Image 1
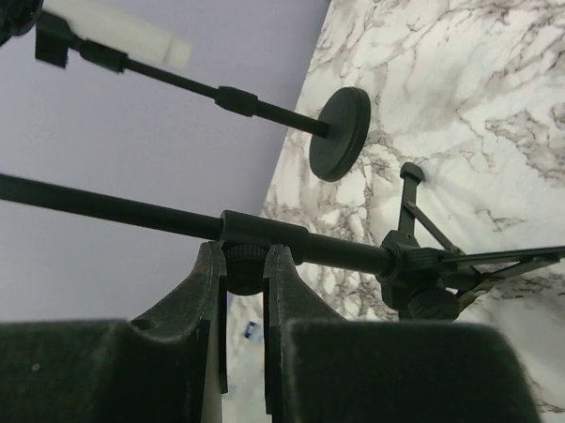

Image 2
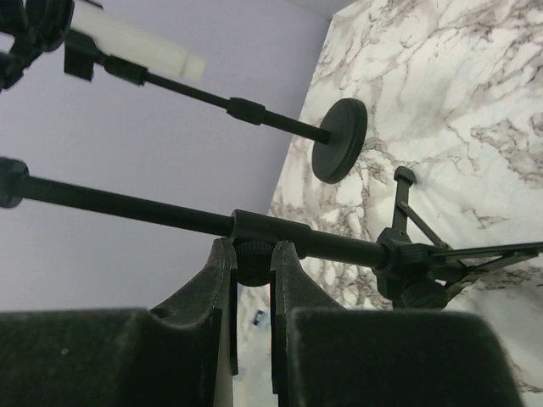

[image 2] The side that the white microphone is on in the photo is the left.
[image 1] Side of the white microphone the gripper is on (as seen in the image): right
